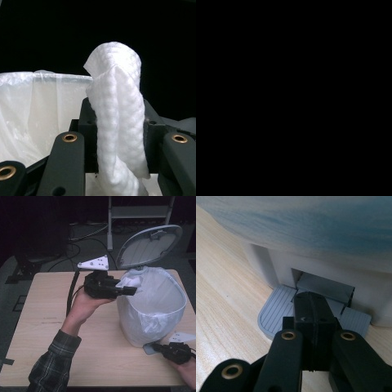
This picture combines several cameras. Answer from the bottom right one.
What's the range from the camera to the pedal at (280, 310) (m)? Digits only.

0.100

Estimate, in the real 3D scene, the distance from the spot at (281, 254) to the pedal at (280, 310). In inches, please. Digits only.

1.3

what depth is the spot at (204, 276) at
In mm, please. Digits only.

163

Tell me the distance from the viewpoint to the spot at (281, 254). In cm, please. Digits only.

10.1

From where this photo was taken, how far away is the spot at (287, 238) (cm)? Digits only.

6.1

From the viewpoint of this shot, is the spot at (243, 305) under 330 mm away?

yes

